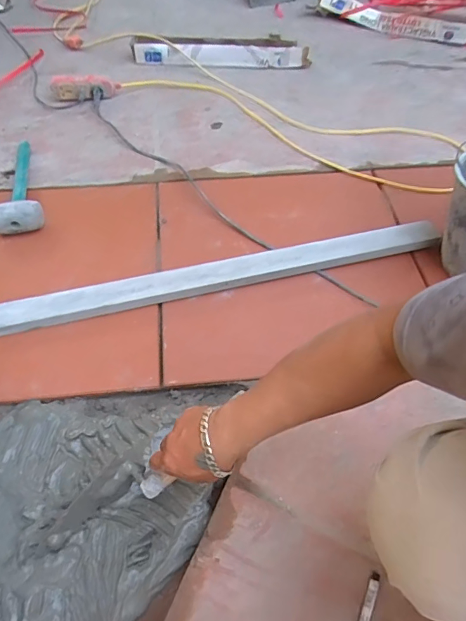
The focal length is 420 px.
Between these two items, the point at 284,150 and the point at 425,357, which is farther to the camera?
the point at 284,150

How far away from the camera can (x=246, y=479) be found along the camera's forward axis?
0.608 m

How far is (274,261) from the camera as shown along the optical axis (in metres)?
0.786

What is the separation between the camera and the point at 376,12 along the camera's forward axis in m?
1.660

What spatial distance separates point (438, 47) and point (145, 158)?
50.70 inches

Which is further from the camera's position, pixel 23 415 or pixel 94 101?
pixel 94 101

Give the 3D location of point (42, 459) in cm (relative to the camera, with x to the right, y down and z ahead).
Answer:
(-28.1, 21.8, 62.0)

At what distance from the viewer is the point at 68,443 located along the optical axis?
2.084 feet

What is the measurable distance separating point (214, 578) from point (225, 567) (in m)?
0.018

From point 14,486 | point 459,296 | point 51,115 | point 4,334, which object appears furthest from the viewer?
point 51,115

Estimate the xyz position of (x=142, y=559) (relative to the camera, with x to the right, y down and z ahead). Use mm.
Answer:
(-119, 325, 562)

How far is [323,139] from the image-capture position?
109.9 centimetres

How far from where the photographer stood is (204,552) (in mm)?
557

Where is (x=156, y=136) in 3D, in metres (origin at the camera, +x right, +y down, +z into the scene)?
(-0.193, -0.441, 1.047)

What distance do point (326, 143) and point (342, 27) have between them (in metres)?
0.828

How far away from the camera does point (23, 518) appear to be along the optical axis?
576 millimetres

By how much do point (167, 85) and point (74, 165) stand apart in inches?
17.38

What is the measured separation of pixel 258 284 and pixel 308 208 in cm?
30.6

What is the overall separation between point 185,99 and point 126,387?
86.1 cm

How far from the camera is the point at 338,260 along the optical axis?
0.816 m

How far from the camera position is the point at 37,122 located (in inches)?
41.19

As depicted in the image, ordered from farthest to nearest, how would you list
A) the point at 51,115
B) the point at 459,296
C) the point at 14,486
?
the point at 51,115 → the point at 14,486 → the point at 459,296

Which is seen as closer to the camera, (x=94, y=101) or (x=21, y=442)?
(x=21, y=442)
